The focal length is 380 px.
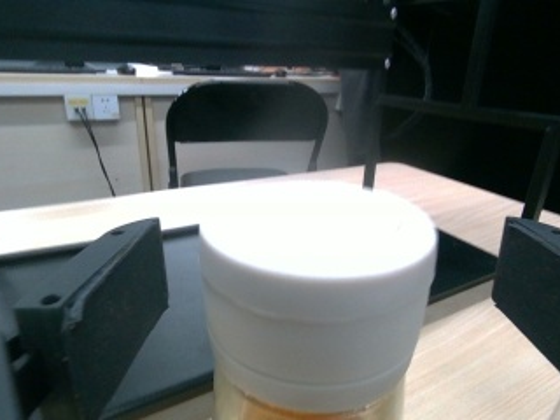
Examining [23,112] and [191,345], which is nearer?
[191,345]

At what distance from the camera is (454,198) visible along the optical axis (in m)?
0.594

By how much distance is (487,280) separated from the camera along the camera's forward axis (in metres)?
0.357

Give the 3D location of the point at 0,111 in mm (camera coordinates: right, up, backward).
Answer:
(-904, 321, -1256)

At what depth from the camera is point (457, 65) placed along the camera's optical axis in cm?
137.5

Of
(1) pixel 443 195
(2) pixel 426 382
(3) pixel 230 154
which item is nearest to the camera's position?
(2) pixel 426 382

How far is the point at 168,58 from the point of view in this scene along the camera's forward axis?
1.009ft

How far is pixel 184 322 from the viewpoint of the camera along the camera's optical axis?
288mm

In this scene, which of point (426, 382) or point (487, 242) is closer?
point (426, 382)

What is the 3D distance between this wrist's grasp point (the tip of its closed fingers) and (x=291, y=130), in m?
1.062

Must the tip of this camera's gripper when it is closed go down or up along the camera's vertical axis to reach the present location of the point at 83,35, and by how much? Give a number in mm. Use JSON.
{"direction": "up", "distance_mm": 133}

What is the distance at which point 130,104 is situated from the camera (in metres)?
1.445

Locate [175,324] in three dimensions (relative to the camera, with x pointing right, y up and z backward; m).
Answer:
(-0.077, -0.086, -0.286)

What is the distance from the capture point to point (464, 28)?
4.339 ft

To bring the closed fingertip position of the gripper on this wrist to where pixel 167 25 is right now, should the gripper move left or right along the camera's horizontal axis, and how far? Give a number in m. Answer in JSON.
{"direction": "left", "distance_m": 0.100}

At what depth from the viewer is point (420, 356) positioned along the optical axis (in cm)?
26.4

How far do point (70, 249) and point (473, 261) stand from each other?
402 millimetres

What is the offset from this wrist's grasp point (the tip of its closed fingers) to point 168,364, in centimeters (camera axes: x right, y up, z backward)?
(-8.5, -9.3, -13.6)

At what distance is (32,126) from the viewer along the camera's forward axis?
51.73 inches

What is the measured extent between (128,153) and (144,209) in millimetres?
1084

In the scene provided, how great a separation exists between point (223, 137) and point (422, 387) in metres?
0.938

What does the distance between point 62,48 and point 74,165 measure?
1282mm

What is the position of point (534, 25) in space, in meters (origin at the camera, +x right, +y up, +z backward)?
(0.745, 0.540, -1.082)

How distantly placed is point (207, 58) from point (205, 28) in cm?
2.3

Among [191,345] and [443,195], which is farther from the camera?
[443,195]

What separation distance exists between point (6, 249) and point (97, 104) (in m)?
1.135

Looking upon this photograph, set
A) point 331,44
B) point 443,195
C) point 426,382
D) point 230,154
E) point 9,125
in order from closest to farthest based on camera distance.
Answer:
point 426,382 → point 331,44 → point 443,195 → point 9,125 → point 230,154
